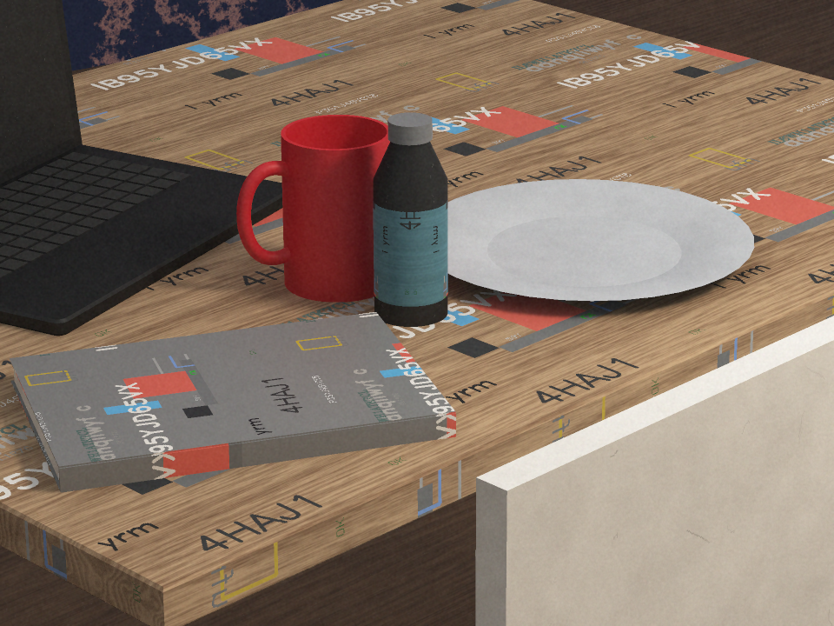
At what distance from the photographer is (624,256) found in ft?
6.44

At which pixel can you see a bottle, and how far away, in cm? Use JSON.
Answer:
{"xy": [410, 226], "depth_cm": 182.8}

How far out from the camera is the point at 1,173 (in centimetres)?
208.7

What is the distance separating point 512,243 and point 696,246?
0.438ft

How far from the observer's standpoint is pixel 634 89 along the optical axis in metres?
2.33

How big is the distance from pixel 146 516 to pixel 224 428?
0.10 metres

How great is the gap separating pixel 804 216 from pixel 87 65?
2.87 metres

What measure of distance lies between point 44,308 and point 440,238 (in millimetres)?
274

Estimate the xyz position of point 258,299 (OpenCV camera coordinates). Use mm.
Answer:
(-110, -9, 1902)

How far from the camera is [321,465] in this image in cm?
165.7

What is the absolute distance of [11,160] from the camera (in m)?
2.10

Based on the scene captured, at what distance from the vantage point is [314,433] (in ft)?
5.46

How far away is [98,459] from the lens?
1.63 meters

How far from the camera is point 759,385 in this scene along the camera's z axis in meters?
1.39

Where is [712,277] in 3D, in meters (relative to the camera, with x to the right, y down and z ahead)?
(0.206, -0.024, 1.898)

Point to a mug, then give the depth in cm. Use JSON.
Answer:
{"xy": [322, 206], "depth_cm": 187.1}

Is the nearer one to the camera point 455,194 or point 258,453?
point 258,453

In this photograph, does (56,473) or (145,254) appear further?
(145,254)

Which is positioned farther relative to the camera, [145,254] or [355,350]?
[145,254]
